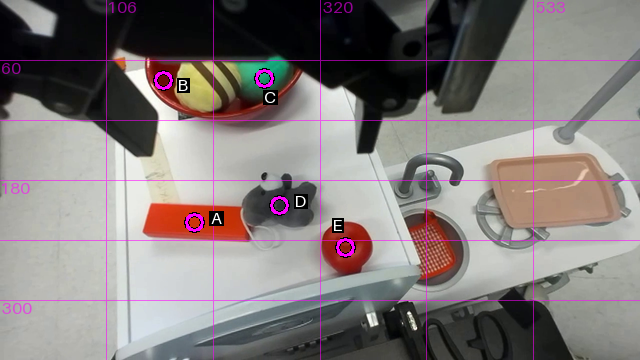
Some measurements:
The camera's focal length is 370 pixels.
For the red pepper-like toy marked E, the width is 3.8 centimeters.
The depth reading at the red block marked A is 32.5 centimeters.
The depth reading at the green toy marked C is 35.1 centimeters.
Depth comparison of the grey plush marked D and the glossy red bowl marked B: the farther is the glossy red bowl.
